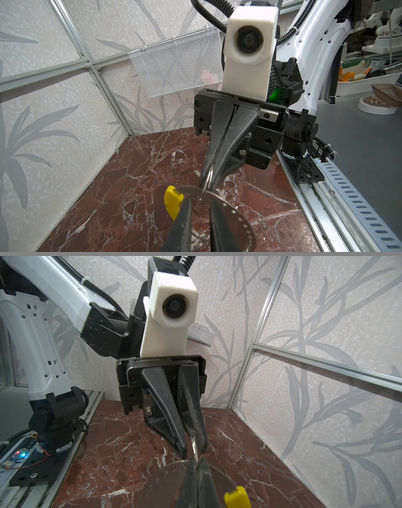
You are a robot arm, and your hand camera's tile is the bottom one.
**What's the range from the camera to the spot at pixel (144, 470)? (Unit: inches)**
about 15.1 in

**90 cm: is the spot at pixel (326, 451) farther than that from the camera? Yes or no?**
no

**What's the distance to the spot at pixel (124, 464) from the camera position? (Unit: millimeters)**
about 381 mm

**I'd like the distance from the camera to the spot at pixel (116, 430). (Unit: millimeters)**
about 484 mm

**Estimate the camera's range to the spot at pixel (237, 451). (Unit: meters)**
about 0.552 m

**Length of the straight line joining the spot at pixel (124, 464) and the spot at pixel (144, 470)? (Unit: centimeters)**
about 5.3 cm

